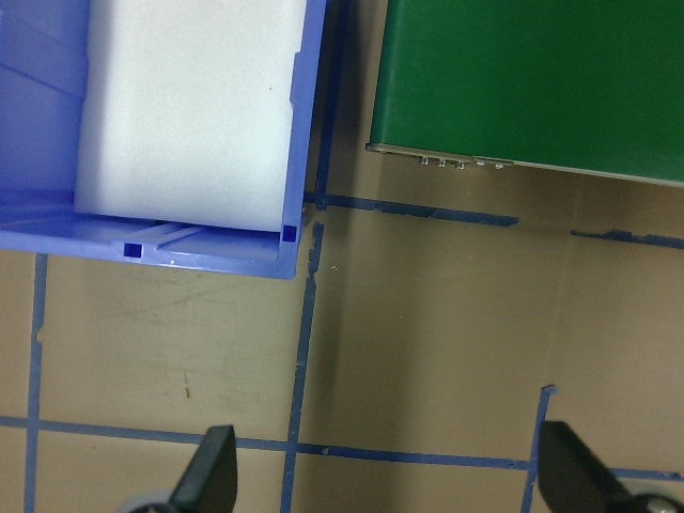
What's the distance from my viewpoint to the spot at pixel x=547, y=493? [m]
0.13 m
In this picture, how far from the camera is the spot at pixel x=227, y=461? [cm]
13 cm
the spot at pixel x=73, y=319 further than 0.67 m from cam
no
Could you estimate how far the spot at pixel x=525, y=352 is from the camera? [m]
0.47 m
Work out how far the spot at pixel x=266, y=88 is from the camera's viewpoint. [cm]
40 cm
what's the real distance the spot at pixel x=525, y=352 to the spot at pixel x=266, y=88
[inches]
13 in
